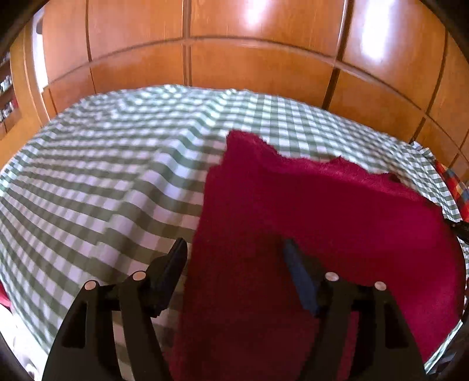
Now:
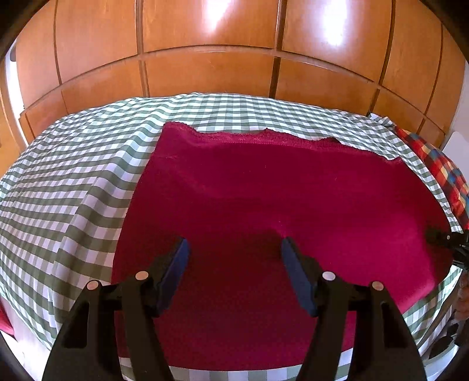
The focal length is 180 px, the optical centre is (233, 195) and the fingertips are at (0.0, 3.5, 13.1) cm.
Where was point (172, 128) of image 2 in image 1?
[244, 140]
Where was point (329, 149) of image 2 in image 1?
[398, 193]
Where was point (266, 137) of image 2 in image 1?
[347, 172]
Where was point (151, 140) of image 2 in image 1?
[201, 144]
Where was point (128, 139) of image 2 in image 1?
[172, 137]
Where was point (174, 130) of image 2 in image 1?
[246, 143]
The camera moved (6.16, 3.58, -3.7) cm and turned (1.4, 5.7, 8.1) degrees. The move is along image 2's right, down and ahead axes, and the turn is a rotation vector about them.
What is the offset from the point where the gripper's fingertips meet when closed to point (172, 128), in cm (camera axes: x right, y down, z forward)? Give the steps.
In image 1: (244, 140)
Lens distortion: too large to triangulate
Depth by eye ≈ 21.1 cm
Right of the camera ≈ -7.8 cm
Down from the camera ≈ -8.5 cm
Offset = (right, down, depth) - fingertips = (-7.8, -8.5, 21.1) - (0.0, 3.5, 13.1) = (-7.8, -12.0, 8.0) cm
Would the fingertips close on that exact spot? no
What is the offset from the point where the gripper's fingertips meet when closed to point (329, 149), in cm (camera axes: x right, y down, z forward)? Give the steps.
In image 1: (398, 193)
Lens distortion: too large to triangulate
Depth by eye ≈ 21.5 cm
Right of the camera ≈ 13.0 cm
Down from the camera ≈ -6.2 cm
Offset = (right, down, depth) - fingertips = (13.0, -6.2, 21.5) - (0.0, 3.5, 13.1) = (13.0, -9.7, 8.4) cm
Would the fingertips close on that exact spot? no
